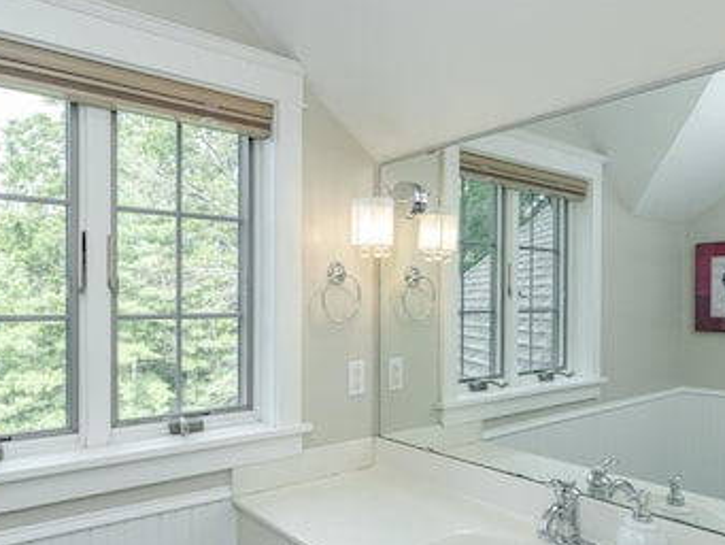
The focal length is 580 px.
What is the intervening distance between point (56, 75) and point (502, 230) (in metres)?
1.34

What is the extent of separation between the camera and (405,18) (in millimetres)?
1543

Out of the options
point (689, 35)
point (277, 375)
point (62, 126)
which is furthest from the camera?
point (277, 375)

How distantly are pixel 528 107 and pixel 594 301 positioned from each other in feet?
1.87

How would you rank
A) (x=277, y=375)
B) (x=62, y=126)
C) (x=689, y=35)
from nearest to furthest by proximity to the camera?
(x=689, y=35), (x=62, y=126), (x=277, y=375)

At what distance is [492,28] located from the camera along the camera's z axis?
1453 millimetres

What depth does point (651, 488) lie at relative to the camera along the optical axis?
140 cm

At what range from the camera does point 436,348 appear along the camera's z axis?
201 cm

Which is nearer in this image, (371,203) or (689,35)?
(689,35)

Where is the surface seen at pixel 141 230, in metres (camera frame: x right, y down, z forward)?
(-0.64, -0.12, 1.67)

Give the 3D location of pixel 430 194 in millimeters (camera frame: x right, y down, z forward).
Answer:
(231, -263, 2022)

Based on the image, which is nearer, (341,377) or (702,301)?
(702,301)

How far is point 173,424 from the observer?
5.55 ft

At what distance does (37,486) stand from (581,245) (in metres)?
1.59

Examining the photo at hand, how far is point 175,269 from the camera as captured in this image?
174 centimetres

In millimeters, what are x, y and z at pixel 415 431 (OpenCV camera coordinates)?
(182, 553, 2005)

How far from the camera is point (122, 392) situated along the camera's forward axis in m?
1.64

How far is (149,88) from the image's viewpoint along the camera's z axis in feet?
5.31

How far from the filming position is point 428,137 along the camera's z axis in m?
1.93

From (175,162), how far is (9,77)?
48 cm

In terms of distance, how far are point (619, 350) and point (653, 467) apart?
1.00ft

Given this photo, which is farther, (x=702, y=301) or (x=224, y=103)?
(x=224, y=103)

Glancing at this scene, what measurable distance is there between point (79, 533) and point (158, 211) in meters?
0.90
